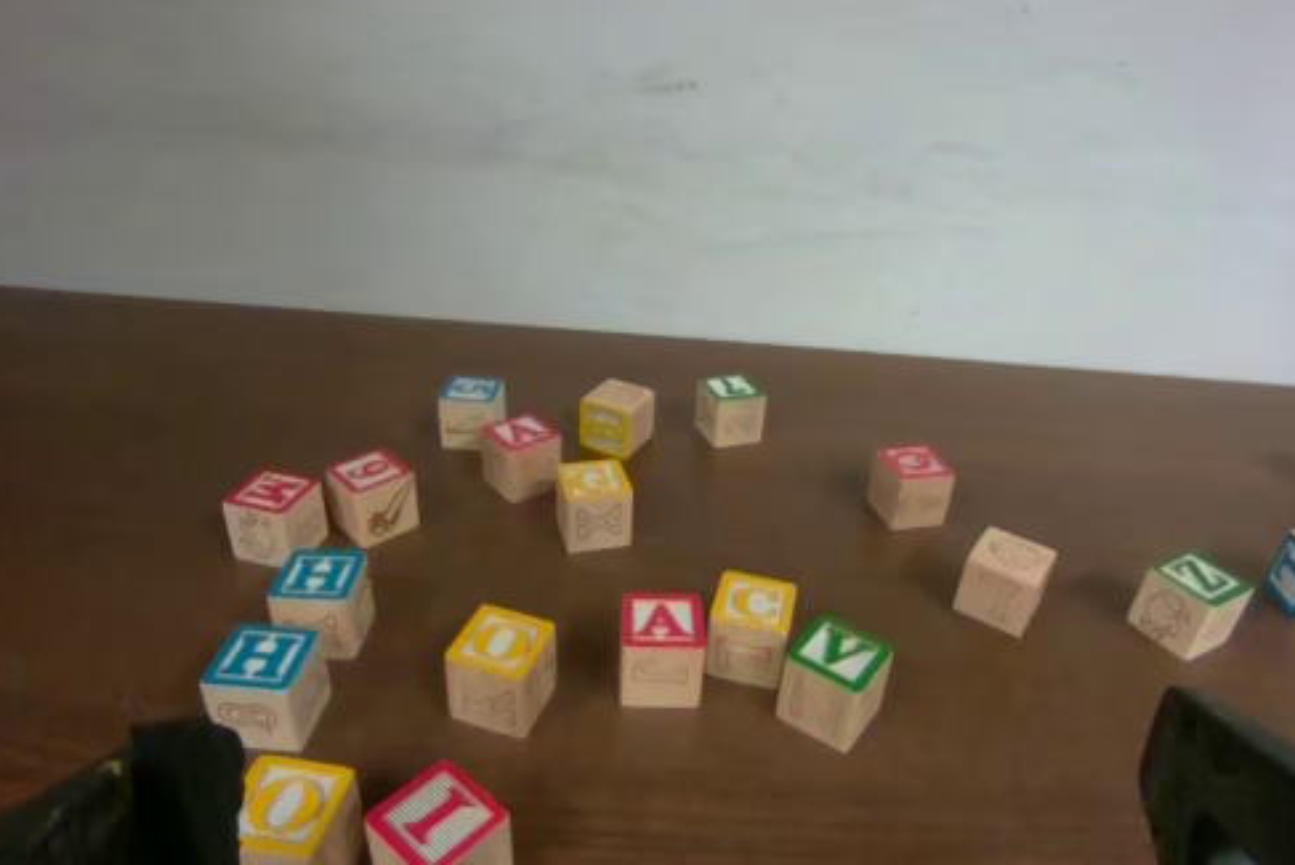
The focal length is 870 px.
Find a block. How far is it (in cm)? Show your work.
Pixel: (501, 653)
Endpoints: (484, 725), (517, 612)
Span in pixels = √((517 − 484)² + (725 − 612)²) = 118 px
True span ≈ 4.1 cm
Depth = focal length × true span ÷ span in pixels = 870 × 4.1 ÷ 118 = 30.2 cm
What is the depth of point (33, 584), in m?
0.362
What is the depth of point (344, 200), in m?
0.588
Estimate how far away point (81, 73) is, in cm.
55.6
